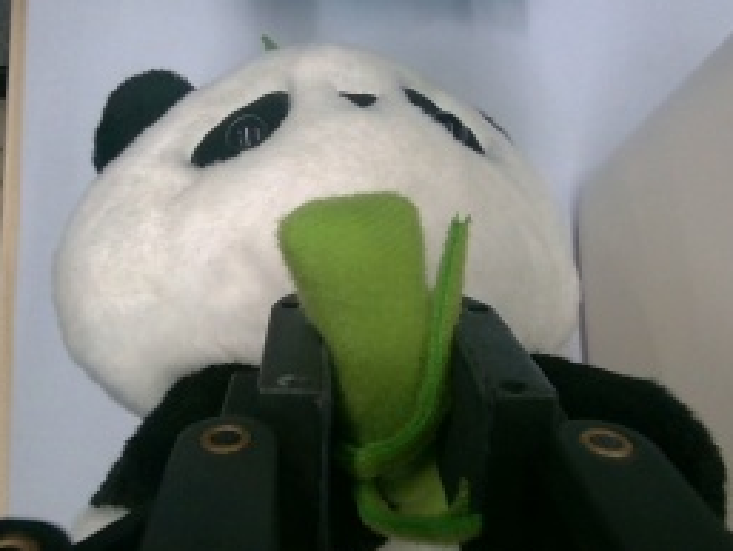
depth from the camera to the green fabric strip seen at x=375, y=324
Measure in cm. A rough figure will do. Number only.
9

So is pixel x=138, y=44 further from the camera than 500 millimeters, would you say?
No

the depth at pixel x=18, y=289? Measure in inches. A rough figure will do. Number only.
9

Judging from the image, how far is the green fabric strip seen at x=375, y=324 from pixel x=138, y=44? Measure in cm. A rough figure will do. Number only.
24

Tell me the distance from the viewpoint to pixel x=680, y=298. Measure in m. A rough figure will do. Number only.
0.19

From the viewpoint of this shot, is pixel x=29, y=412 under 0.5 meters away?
Yes

